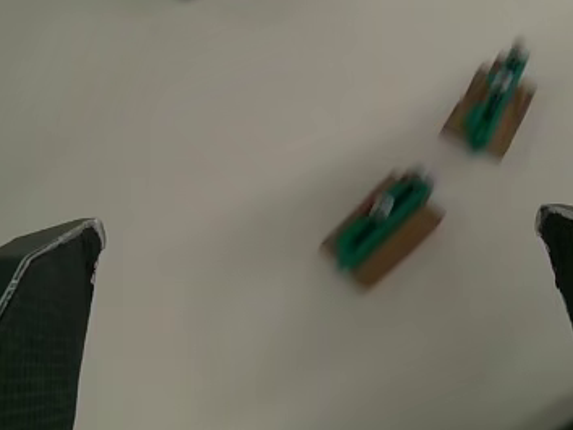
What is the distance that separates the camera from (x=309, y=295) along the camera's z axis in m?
0.241

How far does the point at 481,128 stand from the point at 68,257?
20.3cm

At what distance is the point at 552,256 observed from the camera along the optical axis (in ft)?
0.334

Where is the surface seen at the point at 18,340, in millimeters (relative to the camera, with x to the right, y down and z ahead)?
(-30, 14, 71)

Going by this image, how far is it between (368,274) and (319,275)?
0.78 inches

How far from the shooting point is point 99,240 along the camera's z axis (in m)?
0.105

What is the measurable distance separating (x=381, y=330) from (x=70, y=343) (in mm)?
159

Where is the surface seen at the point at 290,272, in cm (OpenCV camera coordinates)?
(0.1, 2.2, 24.5)

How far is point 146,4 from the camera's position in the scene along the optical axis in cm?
30.9

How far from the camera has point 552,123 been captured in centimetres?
26.3

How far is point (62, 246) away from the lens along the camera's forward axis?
0.283ft

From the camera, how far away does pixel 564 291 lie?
0.098 meters

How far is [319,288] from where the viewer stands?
0.792ft

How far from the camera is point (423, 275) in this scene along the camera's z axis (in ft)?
0.785

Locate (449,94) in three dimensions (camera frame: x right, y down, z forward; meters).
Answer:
(0.070, -0.052, 0.272)
